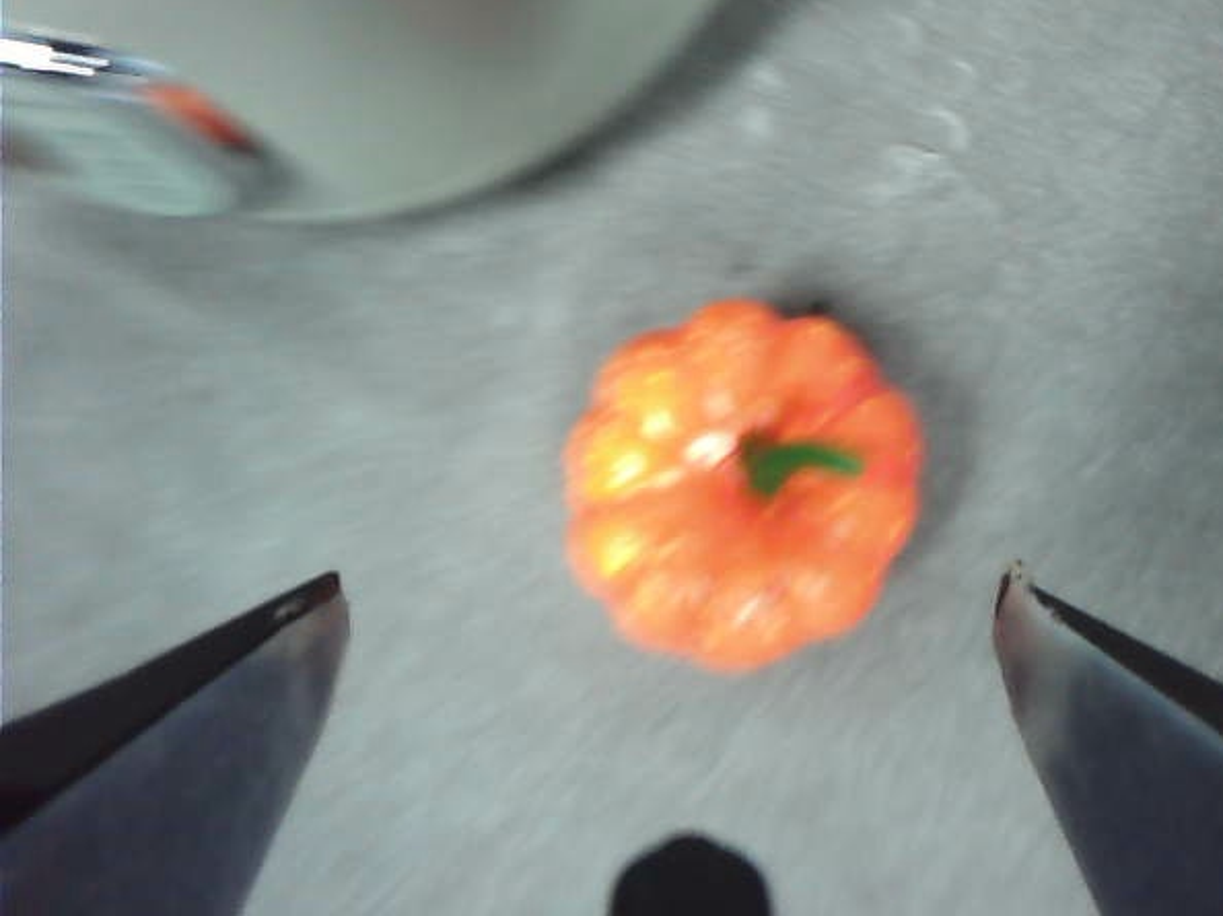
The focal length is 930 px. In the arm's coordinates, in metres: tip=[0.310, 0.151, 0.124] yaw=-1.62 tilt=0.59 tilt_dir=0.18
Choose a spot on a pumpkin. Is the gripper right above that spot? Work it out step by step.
Pumpkin: at (742, 480)
Where the gripper would land: (713, 601)
Gap right in the picture ≈ 0.006 m
Gap up in the picture ≈ 0.025 m
Picture right, in the arm's axes = (cos(yaw), sin(yaw)) = (cos(-1.62), sin(-1.62)) = (-0.049, -0.999)
Picture up, in the arm's axes = (-sin(yaw), cos(yaw)) = (0.999, -0.049)
Move = gap right × picture right + gap up × picture up = 0.006 × (-0.049, -0.999) + 0.025 × (0.999, -0.049) = (0.025, -0.007) m
Goal = tip + move = (0.310, 0.151) + (0.025, -0.007) = (0.335, 0.144) m
Distance to move = √(0.025² + (-0.007)²) = 0.026 m
Lined up (within 0.02 m)? 0.026 ≥ 0.02, so no
